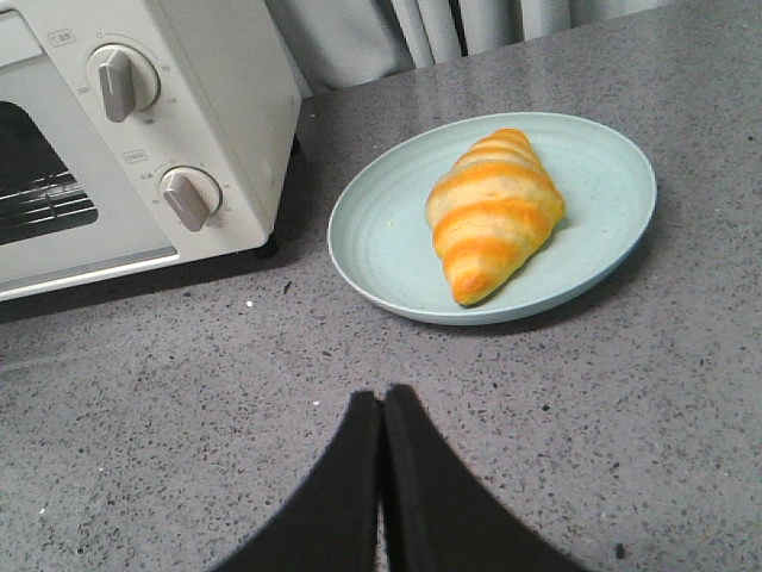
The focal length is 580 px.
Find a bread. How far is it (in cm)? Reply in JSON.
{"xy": [494, 215], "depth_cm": 33.1}
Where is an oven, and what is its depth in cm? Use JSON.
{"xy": [216, 72], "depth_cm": 36.0}
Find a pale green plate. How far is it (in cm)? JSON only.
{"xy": [381, 238], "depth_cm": 40.3}
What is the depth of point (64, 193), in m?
0.385
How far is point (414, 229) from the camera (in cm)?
40.1
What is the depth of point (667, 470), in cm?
24.1
